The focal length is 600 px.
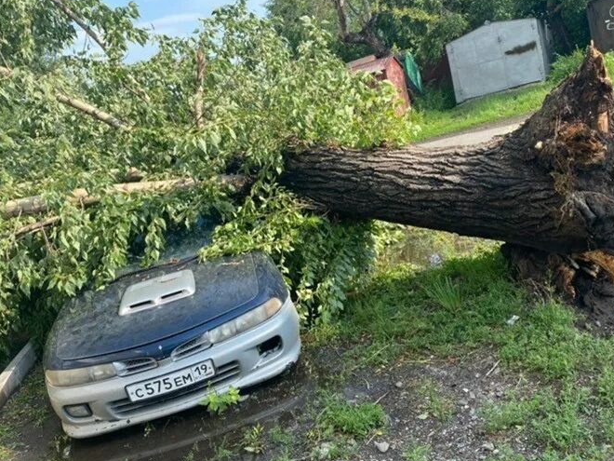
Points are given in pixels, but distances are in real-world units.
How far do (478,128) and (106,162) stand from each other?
10.4m

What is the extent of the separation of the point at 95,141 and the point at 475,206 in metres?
3.73

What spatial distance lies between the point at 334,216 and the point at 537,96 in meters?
11.5

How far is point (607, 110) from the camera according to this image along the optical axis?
3862 mm

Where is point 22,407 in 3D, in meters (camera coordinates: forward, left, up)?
(4.61, 2.20, -1.37)

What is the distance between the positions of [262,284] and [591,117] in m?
2.38

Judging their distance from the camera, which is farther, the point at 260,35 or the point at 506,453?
the point at 260,35

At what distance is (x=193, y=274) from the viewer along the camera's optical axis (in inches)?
169

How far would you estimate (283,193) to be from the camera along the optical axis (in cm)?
508

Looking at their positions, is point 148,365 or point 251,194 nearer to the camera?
point 148,365

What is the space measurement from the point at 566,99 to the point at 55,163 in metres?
4.17

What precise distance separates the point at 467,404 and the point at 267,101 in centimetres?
318

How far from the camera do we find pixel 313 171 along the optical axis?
5120mm

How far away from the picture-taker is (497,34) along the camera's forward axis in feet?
56.7

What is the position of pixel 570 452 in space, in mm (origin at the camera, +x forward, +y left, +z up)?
(2742, -1195, -1003)

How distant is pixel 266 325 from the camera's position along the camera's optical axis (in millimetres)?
3775

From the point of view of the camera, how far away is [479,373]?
3.57 m

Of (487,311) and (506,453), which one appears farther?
(487,311)

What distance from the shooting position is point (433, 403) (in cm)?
335

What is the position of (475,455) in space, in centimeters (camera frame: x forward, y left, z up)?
(288, -81, -107)

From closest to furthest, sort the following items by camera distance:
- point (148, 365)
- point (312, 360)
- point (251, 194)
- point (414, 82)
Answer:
point (148, 365) → point (312, 360) → point (251, 194) → point (414, 82)

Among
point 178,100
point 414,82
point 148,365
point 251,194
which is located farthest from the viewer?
point 414,82

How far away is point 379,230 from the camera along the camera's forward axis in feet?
18.7
